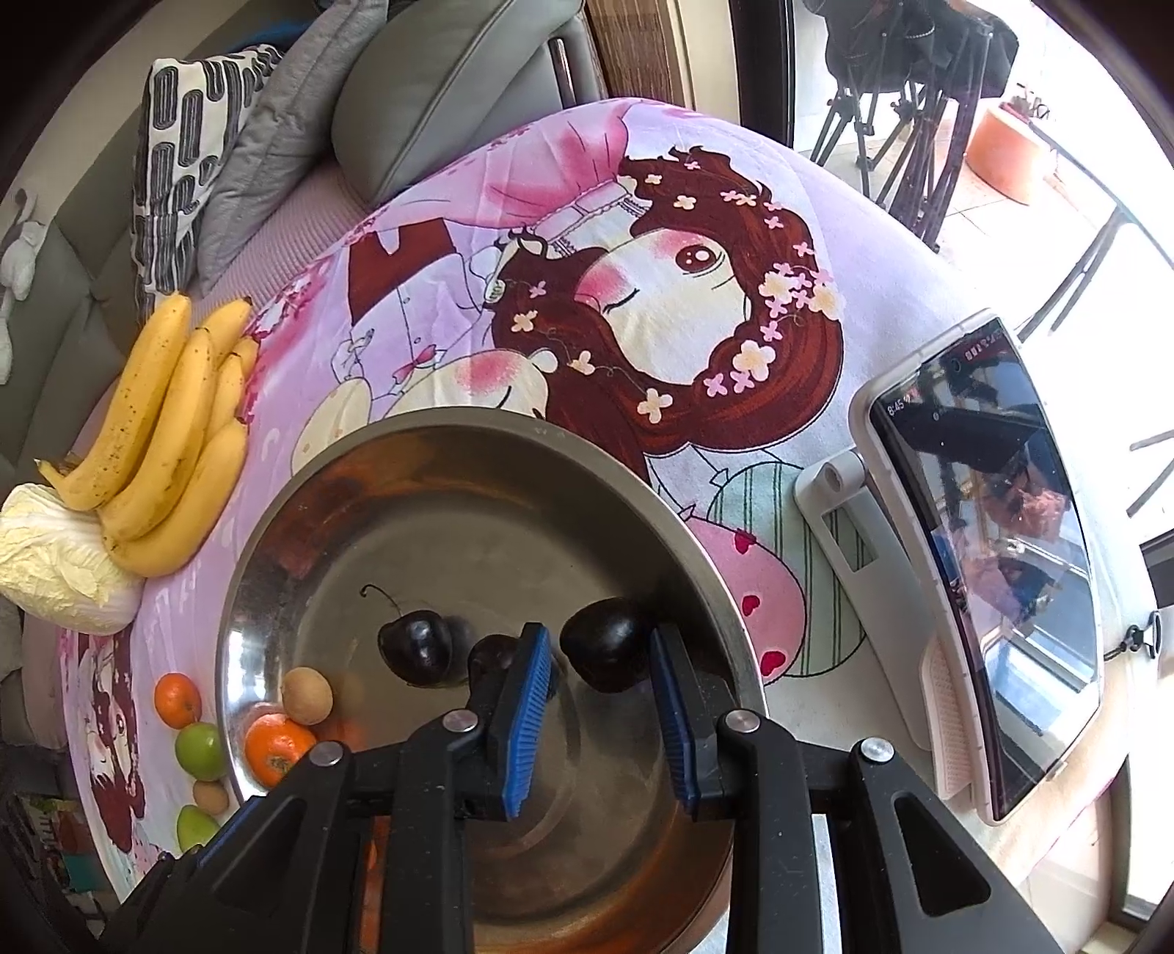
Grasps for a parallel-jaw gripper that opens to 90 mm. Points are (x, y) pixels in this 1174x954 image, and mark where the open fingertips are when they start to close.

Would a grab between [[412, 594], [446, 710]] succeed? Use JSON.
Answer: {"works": true}

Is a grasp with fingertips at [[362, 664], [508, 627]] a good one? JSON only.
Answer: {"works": false, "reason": "blocked"}

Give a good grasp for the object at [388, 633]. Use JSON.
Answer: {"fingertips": [[426, 583], [431, 713]]}

